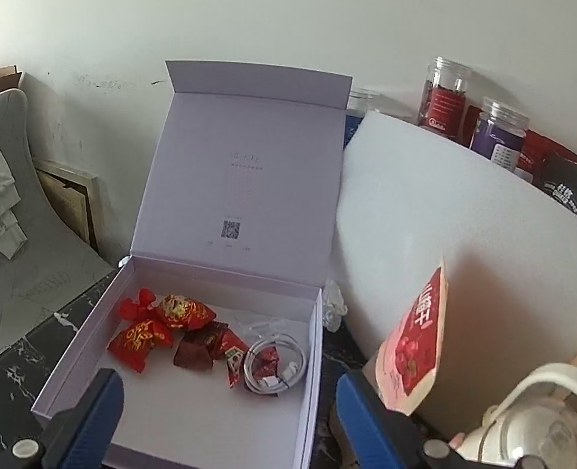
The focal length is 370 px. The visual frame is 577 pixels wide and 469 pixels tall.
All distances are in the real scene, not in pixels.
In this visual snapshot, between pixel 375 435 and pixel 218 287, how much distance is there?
13.35 inches

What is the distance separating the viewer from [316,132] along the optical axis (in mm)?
433

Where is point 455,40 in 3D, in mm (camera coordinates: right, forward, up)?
(235, 412, 266)

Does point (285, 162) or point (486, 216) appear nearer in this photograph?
point (486, 216)

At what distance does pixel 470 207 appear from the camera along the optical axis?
0.28 m

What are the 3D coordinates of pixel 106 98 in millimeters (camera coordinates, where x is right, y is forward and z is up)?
(-408, 738, 331)

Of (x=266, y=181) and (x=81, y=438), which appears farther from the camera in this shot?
(x=266, y=181)

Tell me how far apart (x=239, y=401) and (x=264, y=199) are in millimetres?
217

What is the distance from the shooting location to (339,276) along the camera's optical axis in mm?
409

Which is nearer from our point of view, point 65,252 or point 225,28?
point 225,28

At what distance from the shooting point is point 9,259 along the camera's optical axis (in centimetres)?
73.4

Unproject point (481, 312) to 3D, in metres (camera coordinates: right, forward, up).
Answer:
(0.168, 0.278, -0.061)

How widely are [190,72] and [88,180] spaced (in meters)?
0.63

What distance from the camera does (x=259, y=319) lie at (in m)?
0.41

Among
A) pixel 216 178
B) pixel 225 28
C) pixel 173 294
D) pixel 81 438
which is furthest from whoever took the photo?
pixel 225 28

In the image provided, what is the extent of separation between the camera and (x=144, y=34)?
619mm

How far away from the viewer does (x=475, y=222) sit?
0.916 ft

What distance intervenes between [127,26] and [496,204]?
2.412 ft

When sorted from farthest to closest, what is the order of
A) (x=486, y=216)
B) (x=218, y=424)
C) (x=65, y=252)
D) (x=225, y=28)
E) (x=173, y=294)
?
(x=65, y=252), (x=225, y=28), (x=173, y=294), (x=218, y=424), (x=486, y=216)

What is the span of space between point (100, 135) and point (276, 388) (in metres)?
0.77

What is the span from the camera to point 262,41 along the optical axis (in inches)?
21.08

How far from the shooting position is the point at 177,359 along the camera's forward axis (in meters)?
0.34

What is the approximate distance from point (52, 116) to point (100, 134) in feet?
0.79
